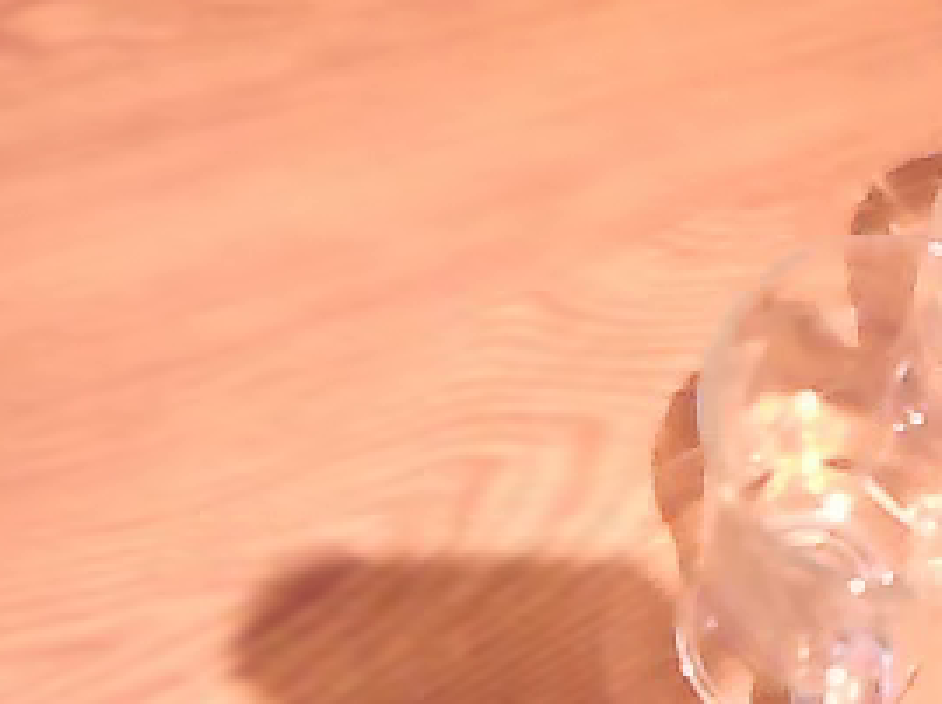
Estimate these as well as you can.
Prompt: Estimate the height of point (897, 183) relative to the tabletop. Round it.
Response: Roughly 0 inches

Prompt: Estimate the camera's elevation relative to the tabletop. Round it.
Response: Roughly 13 inches

